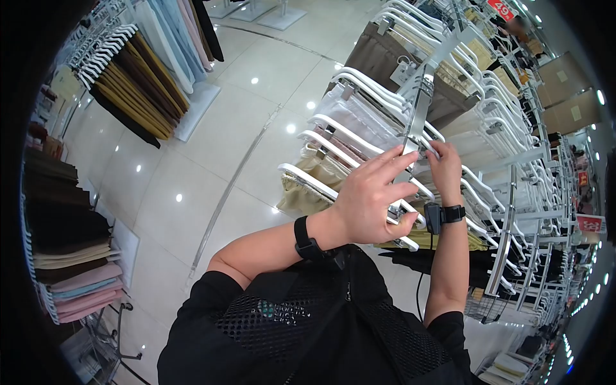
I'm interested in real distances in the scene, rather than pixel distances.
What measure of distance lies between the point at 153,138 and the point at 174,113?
250mm

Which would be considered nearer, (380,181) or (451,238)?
(380,181)

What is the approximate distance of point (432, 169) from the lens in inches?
15.87

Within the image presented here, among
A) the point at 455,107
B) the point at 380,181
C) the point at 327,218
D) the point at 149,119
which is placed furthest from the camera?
the point at 149,119

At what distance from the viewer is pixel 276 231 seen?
0.320m

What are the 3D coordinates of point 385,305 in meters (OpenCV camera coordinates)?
(0.105, 0.176, 0.273)

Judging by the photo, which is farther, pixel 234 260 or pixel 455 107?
pixel 455 107

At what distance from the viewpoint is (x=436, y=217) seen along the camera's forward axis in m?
0.378

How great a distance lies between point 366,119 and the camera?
0.491m

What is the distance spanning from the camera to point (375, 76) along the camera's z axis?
512 millimetres

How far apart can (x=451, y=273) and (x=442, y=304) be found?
0.071 metres

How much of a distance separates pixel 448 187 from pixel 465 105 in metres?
0.270

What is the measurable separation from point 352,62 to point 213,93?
150.3cm

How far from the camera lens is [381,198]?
243 millimetres

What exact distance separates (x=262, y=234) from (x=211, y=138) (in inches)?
58.24

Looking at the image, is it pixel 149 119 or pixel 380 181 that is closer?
pixel 380 181

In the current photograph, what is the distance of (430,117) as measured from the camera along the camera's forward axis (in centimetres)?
49.3

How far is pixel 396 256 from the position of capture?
1.306m

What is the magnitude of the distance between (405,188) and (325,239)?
13.6 cm

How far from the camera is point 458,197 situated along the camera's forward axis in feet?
1.185

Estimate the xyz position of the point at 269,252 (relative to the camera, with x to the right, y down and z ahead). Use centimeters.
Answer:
(-8.3, 8.9, 30.1)

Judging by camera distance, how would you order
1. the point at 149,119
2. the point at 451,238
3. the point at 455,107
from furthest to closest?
the point at 149,119 > the point at 455,107 > the point at 451,238

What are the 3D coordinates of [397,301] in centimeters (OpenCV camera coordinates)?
(74.5, 100.8, 161.1)
